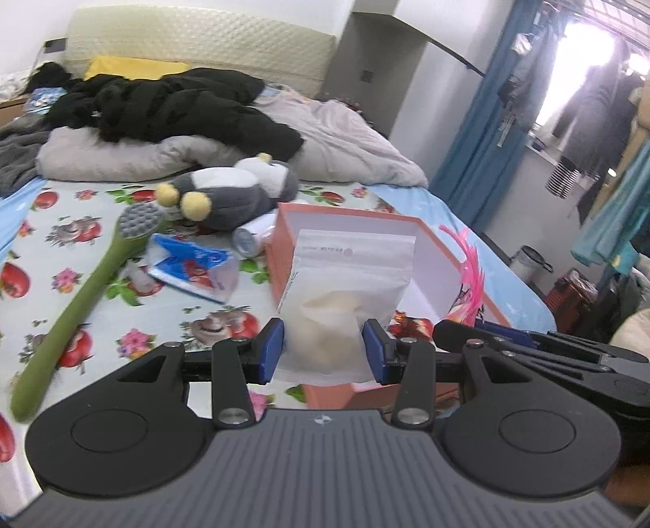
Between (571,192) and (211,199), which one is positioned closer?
(211,199)

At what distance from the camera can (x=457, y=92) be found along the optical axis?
1989 millimetres

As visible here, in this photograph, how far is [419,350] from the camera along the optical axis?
0.093m

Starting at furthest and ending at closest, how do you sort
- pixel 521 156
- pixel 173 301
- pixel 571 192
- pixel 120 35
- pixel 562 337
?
pixel 521 156 > pixel 571 192 > pixel 120 35 > pixel 173 301 > pixel 562 337

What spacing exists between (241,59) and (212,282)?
1790mm

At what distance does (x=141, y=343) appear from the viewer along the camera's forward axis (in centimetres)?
34.3

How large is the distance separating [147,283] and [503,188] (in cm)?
249.1

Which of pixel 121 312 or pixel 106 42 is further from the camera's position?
pixel 106 42

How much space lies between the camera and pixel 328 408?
0.301m

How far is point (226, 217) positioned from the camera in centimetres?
51.1

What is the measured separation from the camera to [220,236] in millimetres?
570

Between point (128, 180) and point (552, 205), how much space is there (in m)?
2.531

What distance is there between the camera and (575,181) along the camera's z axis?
155.0 centimetres

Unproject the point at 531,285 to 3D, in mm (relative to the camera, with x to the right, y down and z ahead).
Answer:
(1590, 224, 1940)

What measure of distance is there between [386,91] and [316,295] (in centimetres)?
227.4

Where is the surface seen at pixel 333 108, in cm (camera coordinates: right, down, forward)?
(4.4, -70.1, 132.9)

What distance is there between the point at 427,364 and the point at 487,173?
2.517 m

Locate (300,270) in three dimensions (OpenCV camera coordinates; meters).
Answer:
(-0.012, 0.007, 0.156)

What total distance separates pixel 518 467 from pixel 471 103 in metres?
2.738

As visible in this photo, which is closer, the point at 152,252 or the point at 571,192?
the point at 152,252

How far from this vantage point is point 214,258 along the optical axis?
1.427ft

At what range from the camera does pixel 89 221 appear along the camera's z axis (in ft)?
1.533

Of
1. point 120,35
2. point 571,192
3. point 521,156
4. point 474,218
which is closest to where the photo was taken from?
point 120,35
